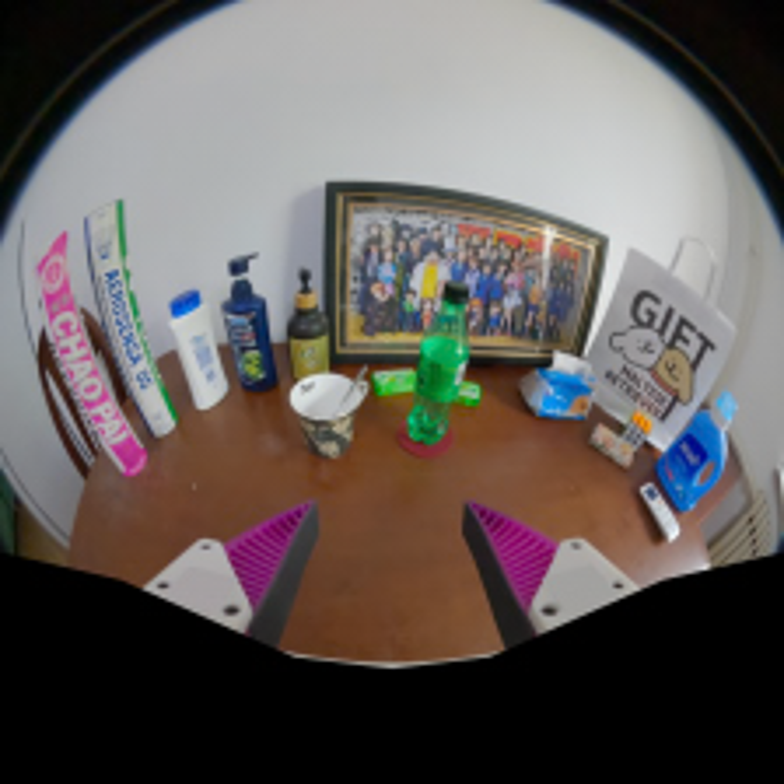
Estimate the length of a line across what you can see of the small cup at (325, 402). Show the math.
Actual size ≈ 11.0 cm
Edges: (311, 448), (334, 374)
Apparent size = sqrt((334 - 311)^2 + (448 - 374)^2) = 77 px
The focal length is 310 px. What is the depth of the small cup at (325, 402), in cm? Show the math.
Depth = focal length * actual size / apparent size = 310 * 11.0 / 77 = 44.3 cm
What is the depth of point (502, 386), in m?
0.60
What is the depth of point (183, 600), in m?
0.06
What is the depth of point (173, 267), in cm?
49.7
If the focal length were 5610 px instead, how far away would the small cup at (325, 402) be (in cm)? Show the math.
Depth = focal length * actual size / apparent size = 5610 * 11.0 / 77 = 801.4 cm
